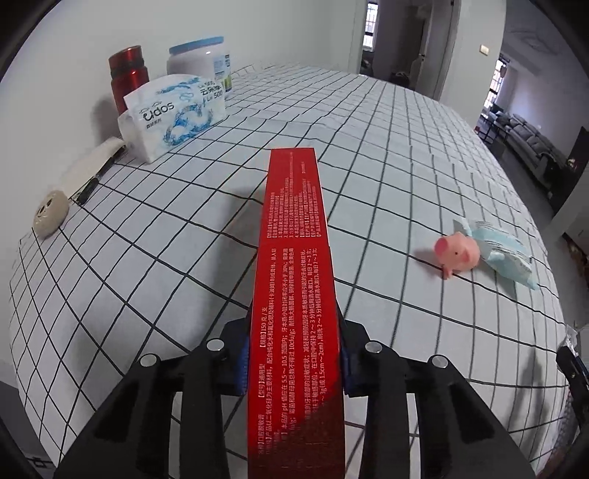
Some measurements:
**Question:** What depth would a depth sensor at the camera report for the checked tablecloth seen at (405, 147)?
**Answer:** 12.1 inches

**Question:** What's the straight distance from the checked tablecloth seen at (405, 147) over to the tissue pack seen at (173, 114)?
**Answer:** 13.8 inches

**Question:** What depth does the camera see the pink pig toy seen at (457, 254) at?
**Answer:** 6.0 inches

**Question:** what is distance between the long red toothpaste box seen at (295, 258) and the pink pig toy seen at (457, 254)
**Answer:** 5.6 inches

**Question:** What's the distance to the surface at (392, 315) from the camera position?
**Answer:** 5.9 inches

